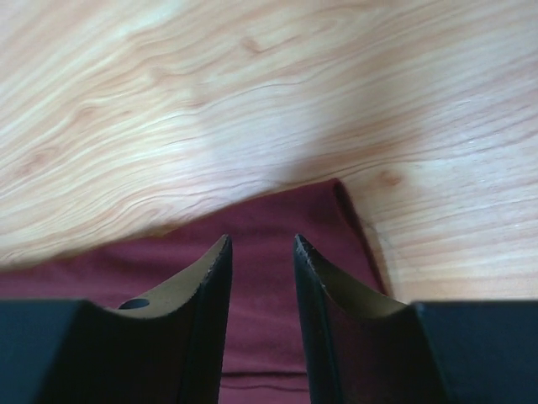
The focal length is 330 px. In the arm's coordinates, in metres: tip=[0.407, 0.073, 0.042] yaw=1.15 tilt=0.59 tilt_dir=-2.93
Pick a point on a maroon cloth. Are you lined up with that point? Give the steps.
Maroon cloth: pixel (264, 358)
Where the gripper would land: (280, 222)
Gap right in the image ≈ -0.010 m
Gap up in the image ≈ -0.102 m
Image right, in the arm's axes = (cos(yaw), sin(yaw)) = (cos(1.15), sin(1.15)) = (0.408, 0.913)
Image up, in the arm's axes = (-sin(yaw), cos(yaw)) = (-0.913, 0.408)
Move = gap right · image right + gap up · image up = -0.010 · (0.408, 0.913) + (-0.102) · (-0.913, 0.408) = (0.089, -0.051) m
New position = tip + move = (0.407, 0.073) + (0.089, -0.051) = (0.496, 0.022) m
Length of the move = √(0.089² + (-0.051)²) = 0.103 m
Lined up (within 0.02 m)? 0.103 ≥ 0.02, so no
